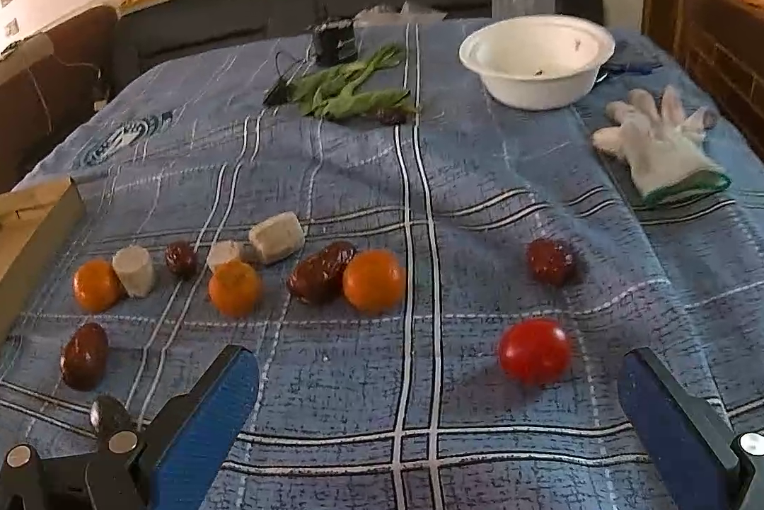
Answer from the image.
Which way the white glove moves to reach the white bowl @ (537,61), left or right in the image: left.
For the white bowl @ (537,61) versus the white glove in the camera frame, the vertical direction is up.
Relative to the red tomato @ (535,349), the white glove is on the right in the image.
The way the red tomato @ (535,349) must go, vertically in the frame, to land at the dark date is up.
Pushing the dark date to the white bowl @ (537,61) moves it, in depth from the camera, farther
